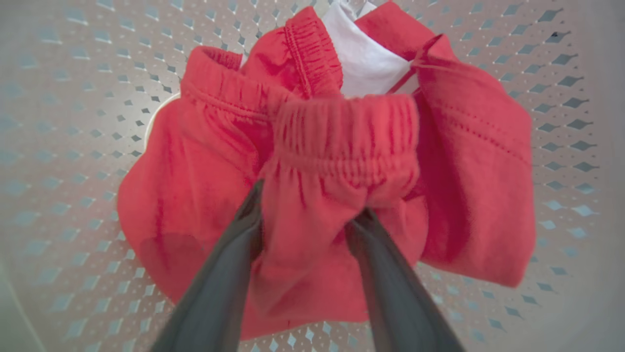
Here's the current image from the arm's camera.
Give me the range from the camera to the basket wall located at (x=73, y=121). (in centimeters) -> 11 cm
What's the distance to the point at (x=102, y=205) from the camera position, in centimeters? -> 13 cm
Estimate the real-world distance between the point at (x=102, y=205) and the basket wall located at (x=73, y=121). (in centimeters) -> 5 cm
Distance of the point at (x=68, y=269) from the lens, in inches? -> 4 in
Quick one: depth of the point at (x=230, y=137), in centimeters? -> 12 cm
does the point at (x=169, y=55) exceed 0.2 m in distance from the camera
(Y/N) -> N
